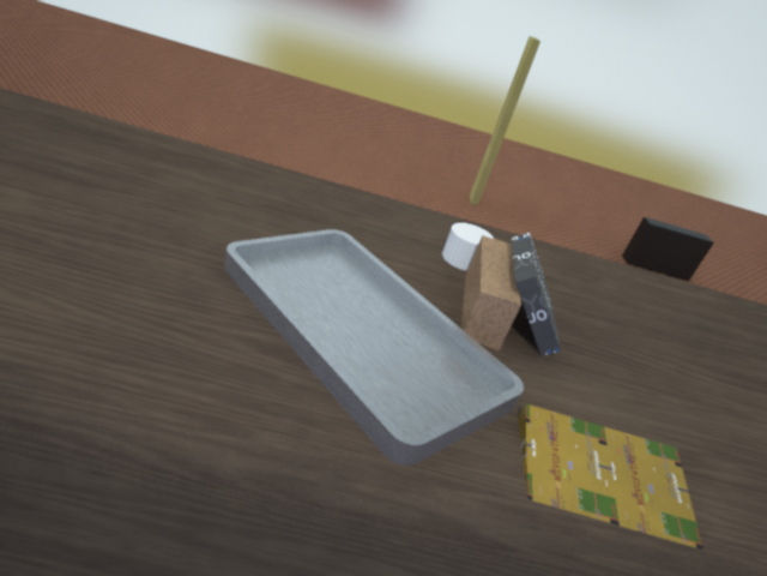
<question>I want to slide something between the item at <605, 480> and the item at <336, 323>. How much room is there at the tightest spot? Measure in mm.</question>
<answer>approx. 6 millimetres</answer>
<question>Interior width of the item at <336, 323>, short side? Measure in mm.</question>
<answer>approx. 107 millimetres</answer>
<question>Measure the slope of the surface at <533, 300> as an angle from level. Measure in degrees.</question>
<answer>approx. 90°</answer>
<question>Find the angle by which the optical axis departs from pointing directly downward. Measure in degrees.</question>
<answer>approx. 59°</answer>
